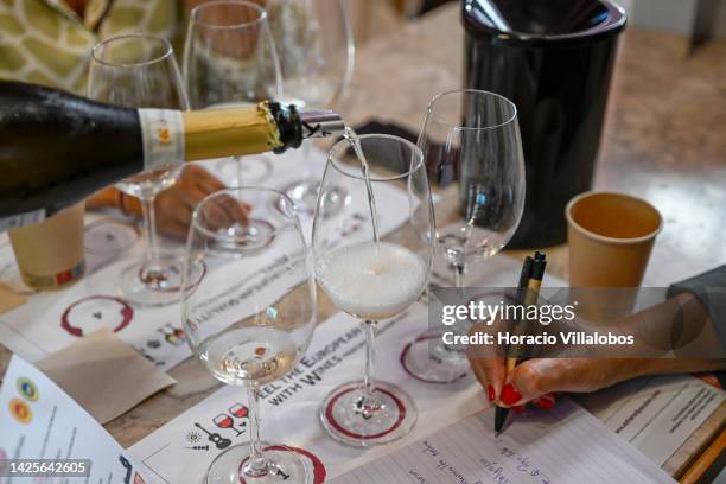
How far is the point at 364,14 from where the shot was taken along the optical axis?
7.87 feet

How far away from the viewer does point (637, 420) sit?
0.73m

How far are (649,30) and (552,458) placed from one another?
972mm

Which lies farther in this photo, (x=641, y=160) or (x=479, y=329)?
(x=641, y=160)

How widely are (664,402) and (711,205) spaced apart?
0.37 metres

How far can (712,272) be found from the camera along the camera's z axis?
0.81 meters

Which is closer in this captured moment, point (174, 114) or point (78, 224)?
point (174, 114)

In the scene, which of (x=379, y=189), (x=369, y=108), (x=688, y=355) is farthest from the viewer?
(x=369, y=108)

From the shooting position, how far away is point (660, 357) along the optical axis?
30.4 inches

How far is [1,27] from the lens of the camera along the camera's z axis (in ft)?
4.23

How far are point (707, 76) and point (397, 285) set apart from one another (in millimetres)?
853

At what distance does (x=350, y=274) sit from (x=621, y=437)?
0.88ft

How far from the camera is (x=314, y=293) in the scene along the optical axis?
66 centimetres

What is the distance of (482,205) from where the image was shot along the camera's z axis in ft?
2.55

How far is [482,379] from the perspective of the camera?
0.73m

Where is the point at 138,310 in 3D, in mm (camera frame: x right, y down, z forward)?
(-229, 70, 861)

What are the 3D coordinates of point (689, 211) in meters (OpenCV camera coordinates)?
(0.40, -0.04, 1.02)

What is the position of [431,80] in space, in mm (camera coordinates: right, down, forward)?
(104, -247, 1285)

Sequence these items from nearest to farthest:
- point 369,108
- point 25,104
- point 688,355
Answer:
point 25,104, point 688,355, point 369,108

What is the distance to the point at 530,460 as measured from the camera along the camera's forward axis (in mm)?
692

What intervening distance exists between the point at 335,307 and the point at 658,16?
0.89 metres

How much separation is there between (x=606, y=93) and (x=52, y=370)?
0.63m

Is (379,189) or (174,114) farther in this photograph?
(379,189)
